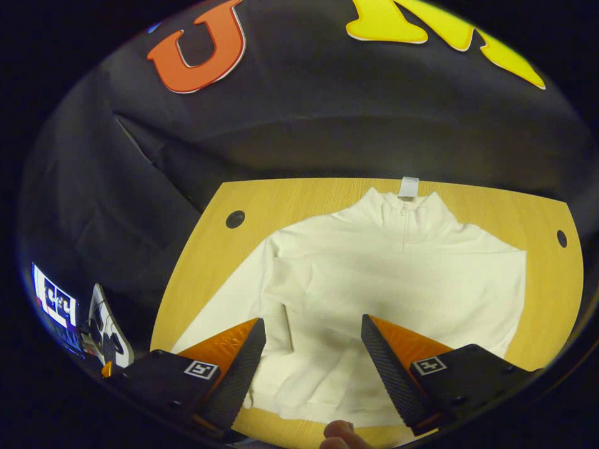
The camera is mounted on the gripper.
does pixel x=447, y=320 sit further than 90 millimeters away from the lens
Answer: Yes.
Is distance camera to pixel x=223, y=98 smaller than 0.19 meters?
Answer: No.
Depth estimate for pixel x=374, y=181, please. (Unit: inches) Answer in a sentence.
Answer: Relative to the camera, pixel x=374, y=181 sits at a depth of 16.4 inches.
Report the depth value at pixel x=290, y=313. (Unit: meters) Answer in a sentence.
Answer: Pixel x=290, y=313 has a depth from the camera of 0.292 meters.
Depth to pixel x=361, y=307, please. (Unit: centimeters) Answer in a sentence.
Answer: Measured from the camera, pixel x=361, y=307 is 25.7 centimeters away.
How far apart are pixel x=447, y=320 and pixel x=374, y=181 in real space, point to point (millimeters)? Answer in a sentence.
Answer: Measured point to point, pixel x=447, y=320 and pixel x=374, y=181 are 347 millimeters apart.
